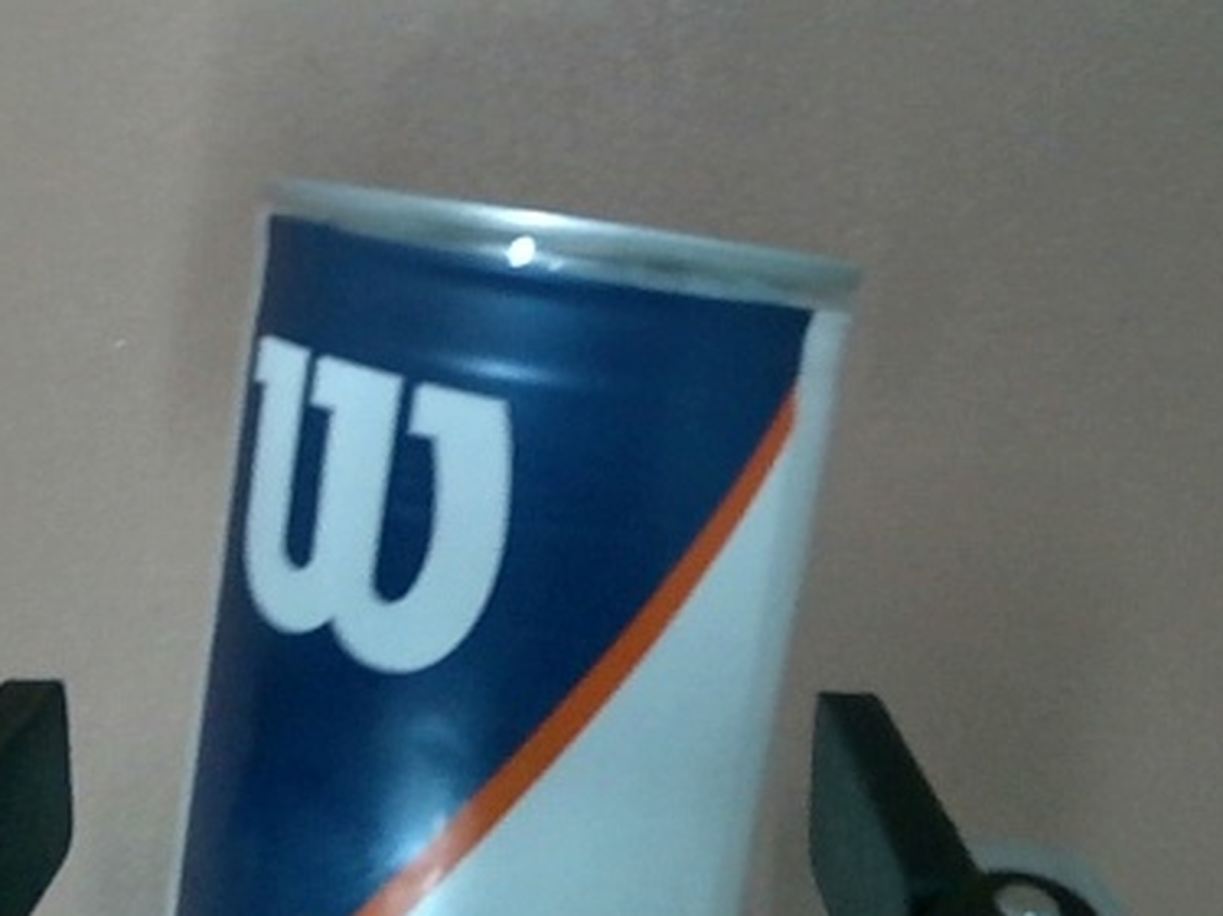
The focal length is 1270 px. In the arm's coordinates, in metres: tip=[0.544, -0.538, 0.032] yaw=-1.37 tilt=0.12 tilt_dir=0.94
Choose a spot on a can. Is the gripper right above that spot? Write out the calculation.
Can: at (513, 634)
Where the gripper would land: (442, 764)
Offset right in the picture ≈ 0.013 m
Offset up in the picture ≈ 0.027 m
Picture right, in the arm's axes = (cos(yaw), sin(yaw)) = (cos(-1.37), sin(-1.37)) = (0.199, -0.980)
Picture up, in the arm's axes = (-sin(yaw), cos(yaw)) = (0.980, 0.199)
Move = offset right × picture right + offset up × picture up = 0.013 × (0.199, -0.980) + 0.027 × (0.980, 0.199) = (0.029, -0.007) m
New position = tip + move = (0.544, -0.538) + (0.029, -0.007) = (0.573, -0.545) m
Length of the move = √(0.029² + (-0.007)²) = 0.030 m
Lined up (within 0.02 m)? 0.030 ≥ 0.02, so no
